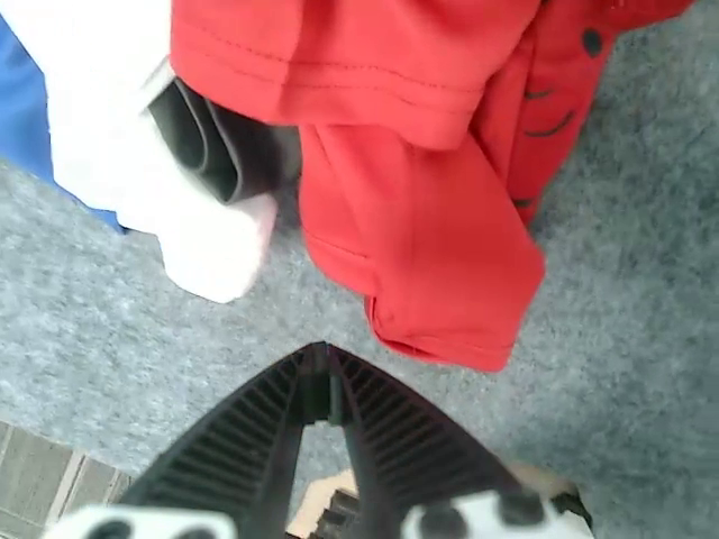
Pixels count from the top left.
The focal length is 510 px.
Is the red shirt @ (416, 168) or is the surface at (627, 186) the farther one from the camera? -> The surface at (627, 186) is the more distant one.
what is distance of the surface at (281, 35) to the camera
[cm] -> About 12.9 cm.
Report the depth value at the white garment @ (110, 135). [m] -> It's roughly 0.153 m from the lens.
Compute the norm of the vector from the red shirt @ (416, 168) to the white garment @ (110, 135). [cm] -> Roughly 9.3 cm.
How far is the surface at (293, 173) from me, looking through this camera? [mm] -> Its depth is about 195 mm.
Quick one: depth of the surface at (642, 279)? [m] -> Approximately 0.212 m.
